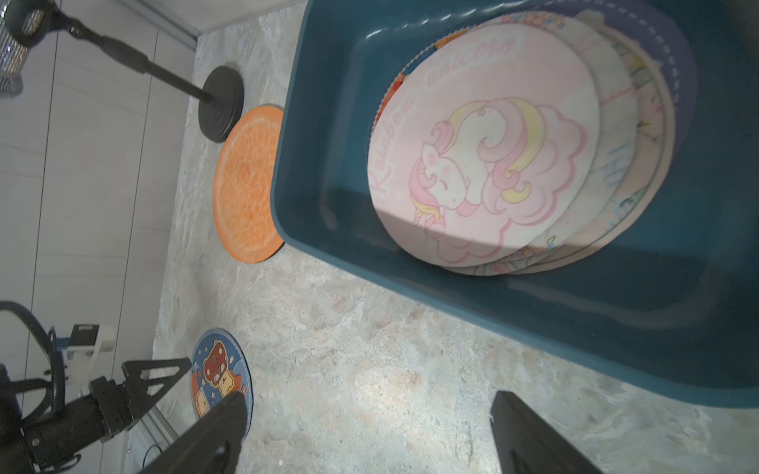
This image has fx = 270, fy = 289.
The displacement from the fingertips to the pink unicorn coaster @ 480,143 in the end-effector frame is 9.0cm to the right, 6.3cm up and 16.9cm forward.
